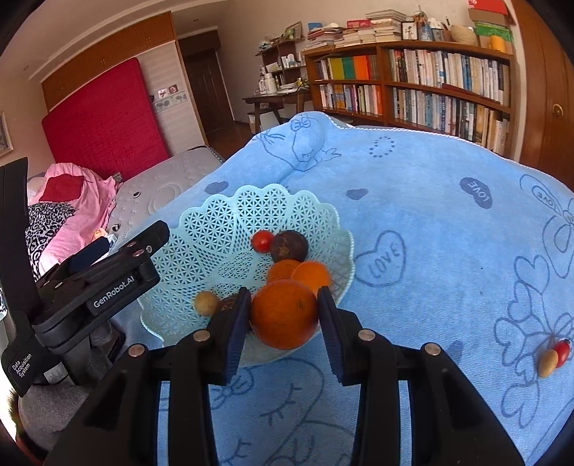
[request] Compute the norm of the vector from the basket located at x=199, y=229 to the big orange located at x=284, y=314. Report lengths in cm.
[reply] I get 20.4 cm.
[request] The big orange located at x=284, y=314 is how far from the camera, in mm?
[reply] I'd say 105 mm.
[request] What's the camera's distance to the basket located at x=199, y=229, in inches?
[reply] Roughly 10.6 in.
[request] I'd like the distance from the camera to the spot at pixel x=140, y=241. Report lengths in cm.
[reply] That's 12.6 cm.
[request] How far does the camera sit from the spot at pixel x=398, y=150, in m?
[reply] I'd estimate 0.381 m.
